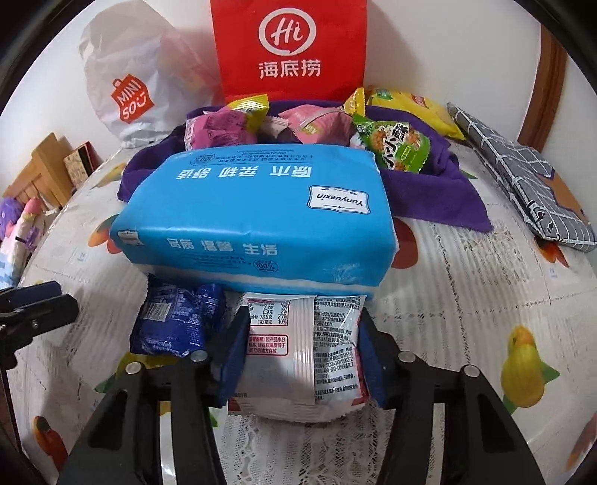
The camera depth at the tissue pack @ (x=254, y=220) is 9 cm.
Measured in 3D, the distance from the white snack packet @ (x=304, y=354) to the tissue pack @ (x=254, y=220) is 6 cm.
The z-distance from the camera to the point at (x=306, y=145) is 13 cm.
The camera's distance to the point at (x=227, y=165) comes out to 12 cm.
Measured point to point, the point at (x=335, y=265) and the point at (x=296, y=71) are 32 cm apart.
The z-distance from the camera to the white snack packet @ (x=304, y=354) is 9 cm.
